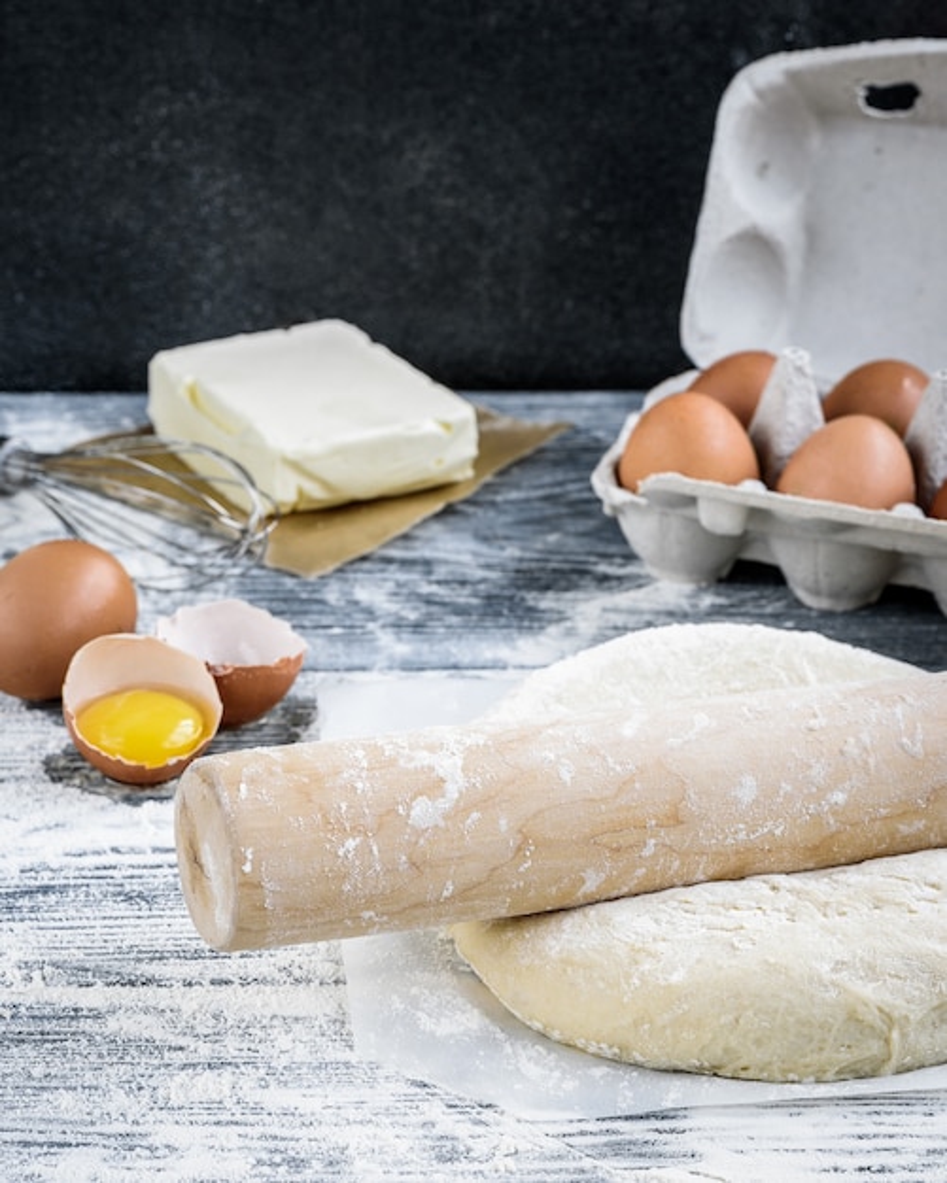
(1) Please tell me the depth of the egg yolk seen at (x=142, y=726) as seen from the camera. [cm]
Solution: 67.4 cm
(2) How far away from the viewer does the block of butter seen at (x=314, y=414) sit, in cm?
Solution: 84.4 cm
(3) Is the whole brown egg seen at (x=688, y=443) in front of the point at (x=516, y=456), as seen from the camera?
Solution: yes
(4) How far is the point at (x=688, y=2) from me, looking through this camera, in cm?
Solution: 90.9 cm
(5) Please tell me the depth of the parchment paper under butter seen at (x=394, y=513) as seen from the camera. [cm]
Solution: 84.3 cm
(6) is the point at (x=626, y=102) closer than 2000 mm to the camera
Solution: yes
